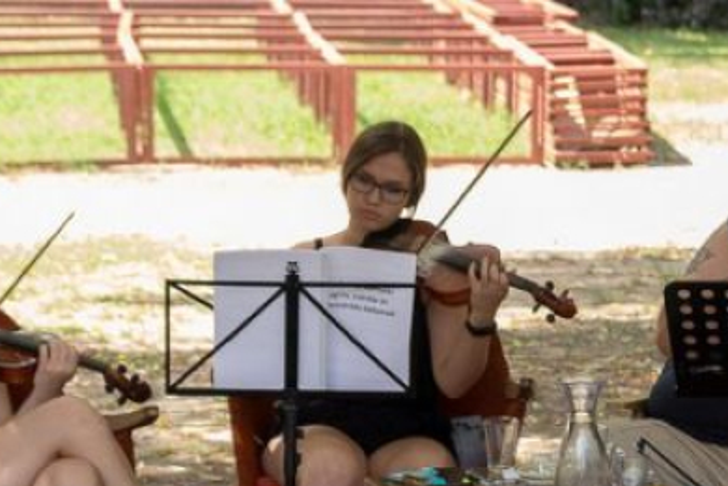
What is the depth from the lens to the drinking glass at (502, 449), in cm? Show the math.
Opposite edges: (498, 416), (502, 475)
Real span across the line of sight ≈ 13.2 cm
Span in pixels = sqrt((502 - 498)^2 + (475 - 416)^2) = 59 px
Focal length ≈ 2250 px
Distance from the camera = focal length * real span / span in pixels = 2250 * 13.2 / 59 = 503.4 cm
